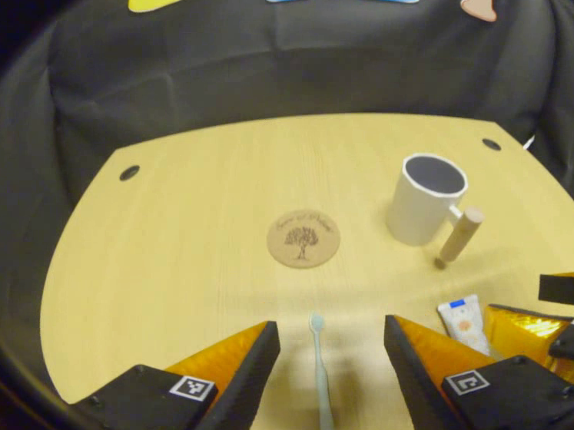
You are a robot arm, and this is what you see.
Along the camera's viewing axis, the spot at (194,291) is 0.276 metres out.
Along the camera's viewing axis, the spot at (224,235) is 0.339 metres out.
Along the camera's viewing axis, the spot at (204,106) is 0.588 metres out.
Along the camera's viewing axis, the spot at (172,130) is 0.637 metres out.
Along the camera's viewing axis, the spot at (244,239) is 0.330 metres out.
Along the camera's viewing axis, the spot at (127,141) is 0.657 metres out.
